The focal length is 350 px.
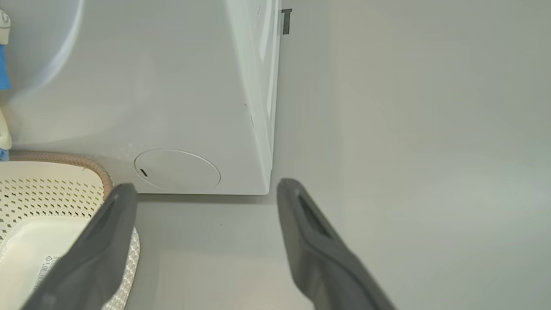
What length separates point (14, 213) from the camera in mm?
487

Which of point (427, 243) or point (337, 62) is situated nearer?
point (427, 243)

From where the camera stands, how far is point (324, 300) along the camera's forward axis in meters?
0.080

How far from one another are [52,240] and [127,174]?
0.181 metres

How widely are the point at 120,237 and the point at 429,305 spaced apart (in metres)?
0.417

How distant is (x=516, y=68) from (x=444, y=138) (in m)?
0.185

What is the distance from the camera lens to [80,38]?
0.272 m

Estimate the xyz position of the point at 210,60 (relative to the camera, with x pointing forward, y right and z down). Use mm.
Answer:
(293, -54, -78)

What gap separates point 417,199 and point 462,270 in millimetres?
101

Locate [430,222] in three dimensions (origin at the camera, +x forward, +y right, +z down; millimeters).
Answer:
(478, 190, 85)

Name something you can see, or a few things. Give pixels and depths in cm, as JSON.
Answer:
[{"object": "washing machine", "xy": [151, 33], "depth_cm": 27.0}]

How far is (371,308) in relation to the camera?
73 mm

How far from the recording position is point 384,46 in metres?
0.688

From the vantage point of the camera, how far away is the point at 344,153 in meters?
0.553

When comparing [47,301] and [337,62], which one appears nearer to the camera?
[47,301]

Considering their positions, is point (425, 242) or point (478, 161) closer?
point (425, 242)

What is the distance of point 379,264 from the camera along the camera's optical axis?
17.64 inches

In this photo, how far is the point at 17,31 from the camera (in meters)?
0.291
